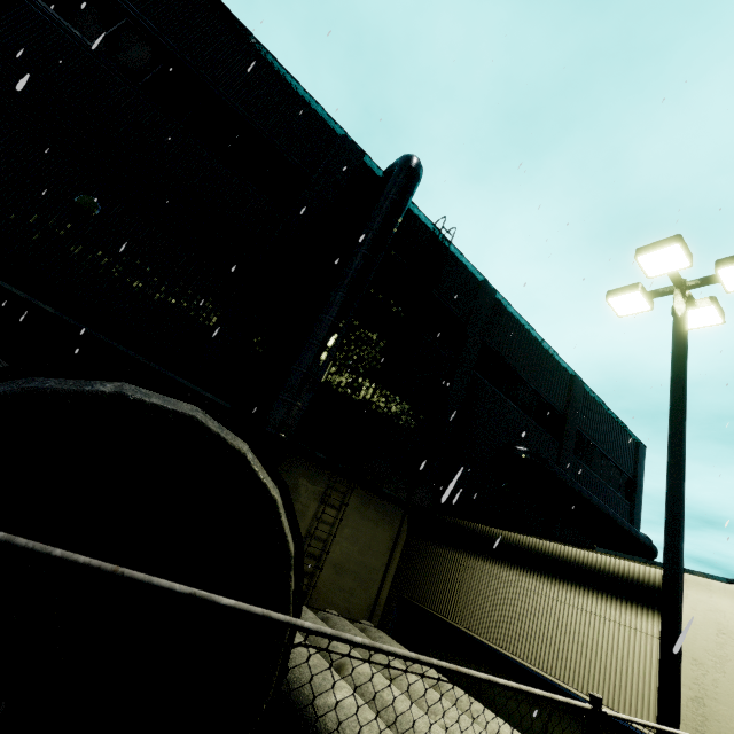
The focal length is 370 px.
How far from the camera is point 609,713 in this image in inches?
111

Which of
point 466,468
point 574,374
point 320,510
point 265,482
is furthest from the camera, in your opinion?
point 574,374

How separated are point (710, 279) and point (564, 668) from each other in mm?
7786

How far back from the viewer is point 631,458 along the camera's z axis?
22281 mm

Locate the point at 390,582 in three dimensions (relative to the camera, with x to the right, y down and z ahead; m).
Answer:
(0.71, 6.54, 11.16)

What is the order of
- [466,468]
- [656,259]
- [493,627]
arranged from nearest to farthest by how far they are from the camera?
[656,259] → [493,627] → [466,468]

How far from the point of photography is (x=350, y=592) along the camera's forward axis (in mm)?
10594

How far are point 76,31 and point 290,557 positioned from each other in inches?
510

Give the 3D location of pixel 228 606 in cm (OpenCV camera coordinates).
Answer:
(-55, 94, 145)

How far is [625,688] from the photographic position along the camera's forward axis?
245 inches

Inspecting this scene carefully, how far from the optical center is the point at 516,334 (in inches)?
679

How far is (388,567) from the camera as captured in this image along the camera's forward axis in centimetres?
1130

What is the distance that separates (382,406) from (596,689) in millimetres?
8034

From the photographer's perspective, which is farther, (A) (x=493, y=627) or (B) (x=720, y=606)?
(A) (x=493, y=627)

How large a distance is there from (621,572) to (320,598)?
286 inches

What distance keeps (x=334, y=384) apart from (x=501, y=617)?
7172 mm

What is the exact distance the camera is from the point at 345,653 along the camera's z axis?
5906mm

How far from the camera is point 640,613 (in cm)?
659

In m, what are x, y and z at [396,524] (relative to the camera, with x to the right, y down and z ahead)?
(0.94, 5.09, 11.84)

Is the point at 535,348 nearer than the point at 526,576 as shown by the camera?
No

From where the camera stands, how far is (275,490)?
1892mm

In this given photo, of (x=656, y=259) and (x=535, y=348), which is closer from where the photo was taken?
(x=656, y=259)

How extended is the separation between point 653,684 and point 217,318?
1133 centimetres
